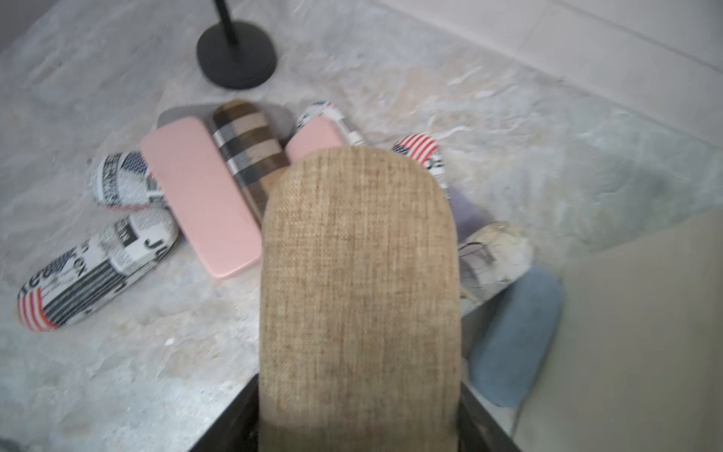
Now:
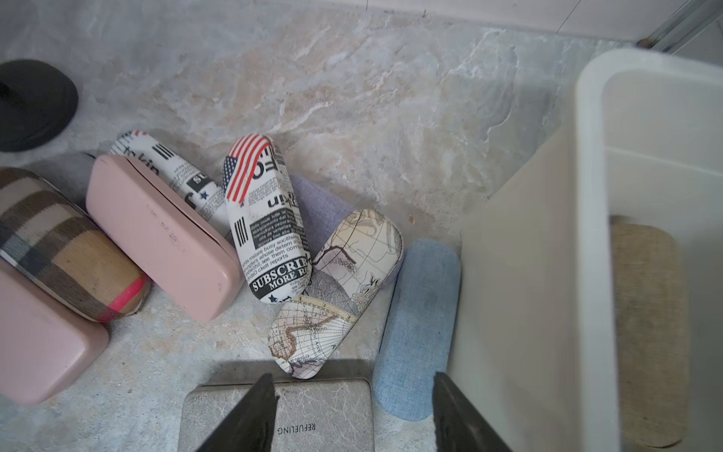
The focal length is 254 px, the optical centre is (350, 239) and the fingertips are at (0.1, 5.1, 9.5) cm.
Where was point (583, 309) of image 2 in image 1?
out of view
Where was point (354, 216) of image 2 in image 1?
[500, 224]
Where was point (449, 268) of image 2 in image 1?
[555, 295]
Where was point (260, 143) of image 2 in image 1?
[432, 143]
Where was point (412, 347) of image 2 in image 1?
[514, 344]
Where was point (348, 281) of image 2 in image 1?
[483, 273]
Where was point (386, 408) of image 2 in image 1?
[480, 388]
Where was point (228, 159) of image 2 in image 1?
[399, 147]
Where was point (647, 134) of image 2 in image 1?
out of view
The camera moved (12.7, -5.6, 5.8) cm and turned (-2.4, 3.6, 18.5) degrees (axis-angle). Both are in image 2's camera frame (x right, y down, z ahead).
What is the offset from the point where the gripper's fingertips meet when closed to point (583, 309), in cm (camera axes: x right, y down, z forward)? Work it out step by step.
In image 1: out of view, so can't triangulate
Estimated depth ~ 10.3 cm
Right of the camera ~ 9.5 cm
Down from the camera ~ 2.6 cm
From the fingertips = (right, down, depth) - fingertips = (9.5, 2.6, 10.3) - (0.1, 5.1, 9.5) = (9.4, -2.5, 0.8) cm
Would closing now pinch that exact spot? no
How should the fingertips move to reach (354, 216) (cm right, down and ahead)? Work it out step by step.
In image 1: (500, 224)
Lens distortion: small
With the camera's turn undone = (500, 224) rotated by (2.4, -3.6, -18.5) degrees = (467, 171)
Parallax in x = 467 - 354 = 113 px
Pixels from centre = 467 - 350 = 117 px
Depth = (focal length * move right - pixels from centre * move ahead) / parallax = (254 * 12.7 - 117 * 5.8) / 113 = (3225.8 - 678.6) / 113 = 2547.2 / 113 = 22.5 cm
Right of the camera ~ 0.4 cm
Down from the camera ~ -1.9 cm
From the fingertips = (right, down, depth) - fingertips = (0.4, -1.9, 22.5) - (0.1, 5.1, 9.5) = (0.3, -7.0, 13.0) cm
Would closing now pinch that exact spot? no
